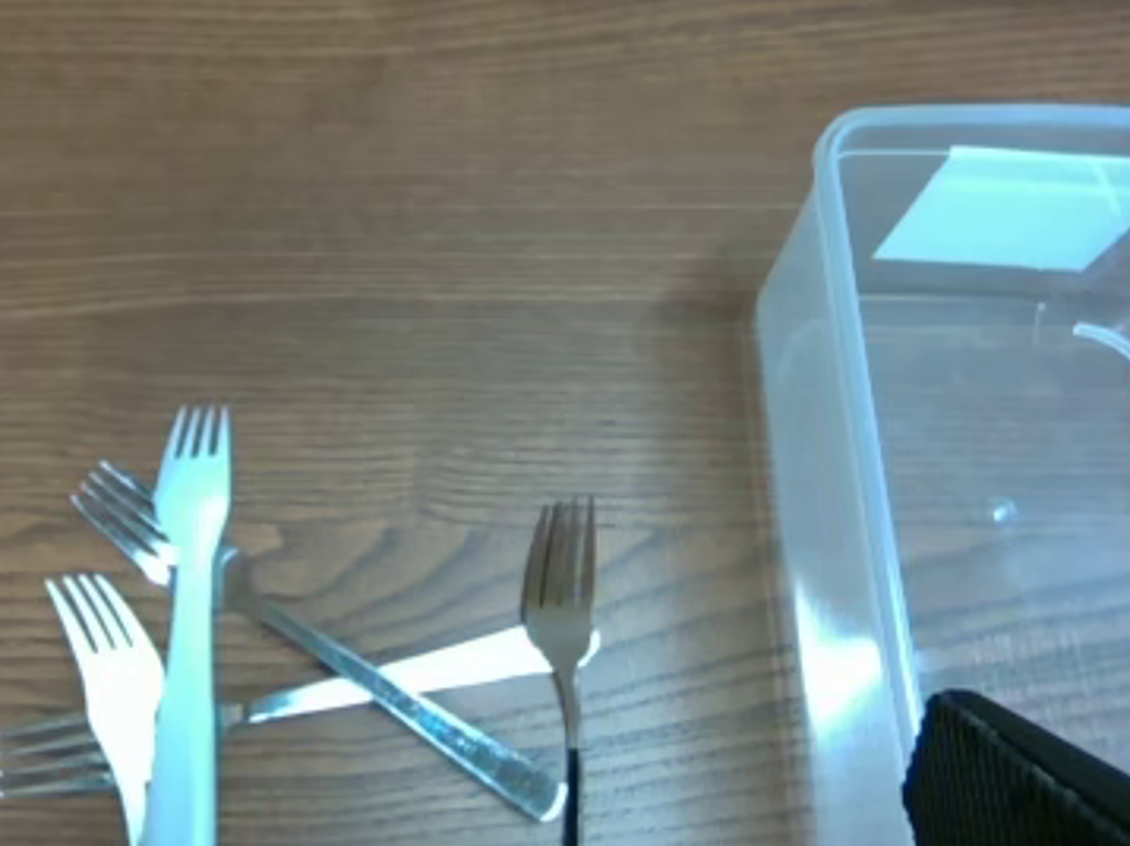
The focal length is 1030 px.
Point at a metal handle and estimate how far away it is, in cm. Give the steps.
Position in the image: (500, 768)
Edge pixels: (246, 600), (561, 810)
Apparent size = √((561 - 246)² + (810 - 600)²) = 379 px
Real size ≈ 12.3 cm
Distance = focal length · real size / apparent size = 1030 · 12.3 / 379 = 33.4 cm
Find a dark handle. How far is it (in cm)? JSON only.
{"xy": [572, 819], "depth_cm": 32.2}
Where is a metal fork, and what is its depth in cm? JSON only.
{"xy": [557, 598], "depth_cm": 35.1}
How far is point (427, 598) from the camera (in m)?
0.351
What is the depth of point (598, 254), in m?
0.410
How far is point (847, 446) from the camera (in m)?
0.279
